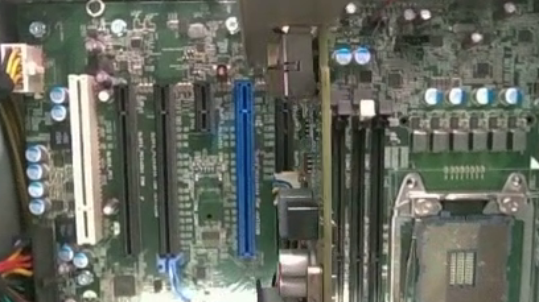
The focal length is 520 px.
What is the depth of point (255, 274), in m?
0.280
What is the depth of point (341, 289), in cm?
28.0
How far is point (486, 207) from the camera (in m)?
0.274
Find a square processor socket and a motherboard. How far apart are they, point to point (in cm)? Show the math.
Square processor socket: at (461, 288), depth: about 28.0 cm
Motherboard: at (482, 116), depth: about 27.0 cm
Difference across the image: about 9.2 cm
Depth difference = 28.0 - 27.0 = 1.0 cm
Straight-line distance = sqrt(difference across the image^2 + depth difference^2) = sqrt(9.2^2 + 1.0^2) = 9.3 cm
